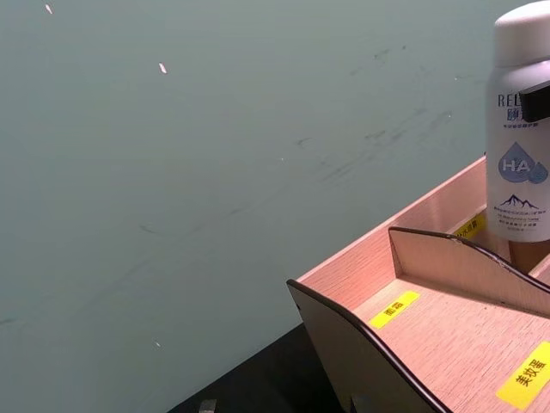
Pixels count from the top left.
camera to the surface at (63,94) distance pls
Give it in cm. 33 centimetres.
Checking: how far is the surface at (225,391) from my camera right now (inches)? 15 inches.
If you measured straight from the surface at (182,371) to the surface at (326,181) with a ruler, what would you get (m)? 0.30 metres.
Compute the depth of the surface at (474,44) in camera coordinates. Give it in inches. 19 inches.
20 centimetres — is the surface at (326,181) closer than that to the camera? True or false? False.
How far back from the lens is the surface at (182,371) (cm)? 42 centimetres.
